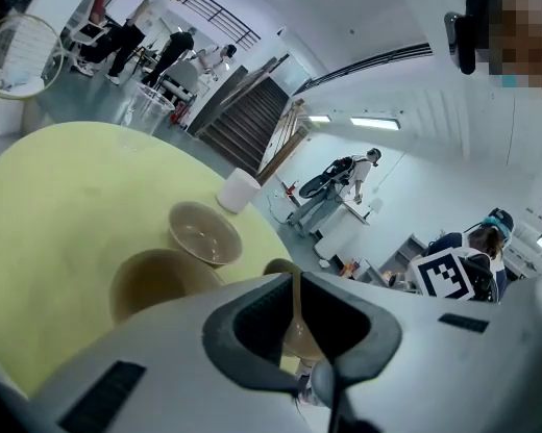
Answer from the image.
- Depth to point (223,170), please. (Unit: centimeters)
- 205.6 centimeters
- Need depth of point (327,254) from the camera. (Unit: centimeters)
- 194.0 centimeters
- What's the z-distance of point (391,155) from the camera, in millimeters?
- 2058 millimeters
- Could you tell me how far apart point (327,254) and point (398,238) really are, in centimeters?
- 91.3 centimeters
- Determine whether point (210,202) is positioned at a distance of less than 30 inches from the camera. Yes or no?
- yes
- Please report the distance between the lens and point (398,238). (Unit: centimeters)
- 154.9 centimeters
